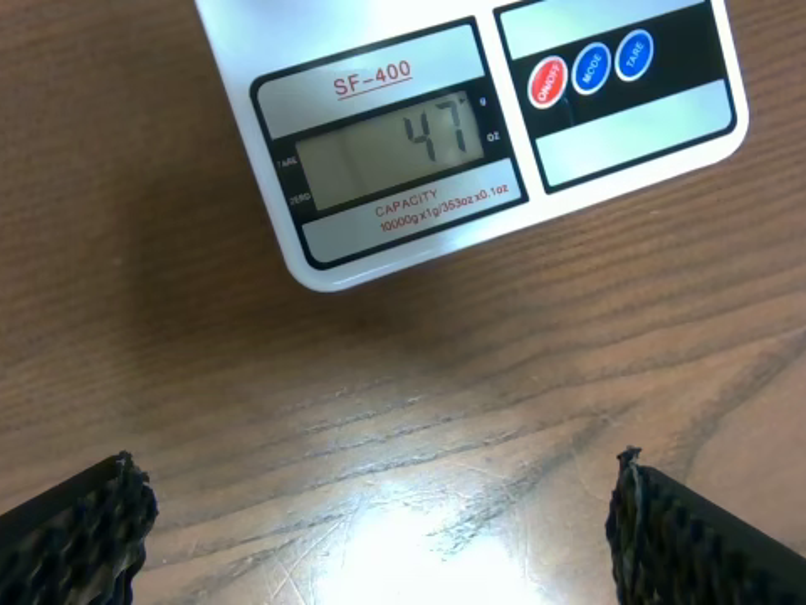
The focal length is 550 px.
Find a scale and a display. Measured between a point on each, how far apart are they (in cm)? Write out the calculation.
Scale: pixel (454, 118), depth: about 15.5 cm
Display: pixel (420, 140), depth: about 15.4 cm
Gap across the image: about 1.2 cm
Depth gap = 15.5 - 15.4 = 0.1 cm
Straight-line distance = sqrt(gap across the image^2 + depth gap^2) = sqrt(1.2^2 + 0.1^2) = 1.2 cm
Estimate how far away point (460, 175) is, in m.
0.157
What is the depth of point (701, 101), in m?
0.166
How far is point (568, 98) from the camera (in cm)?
15.9
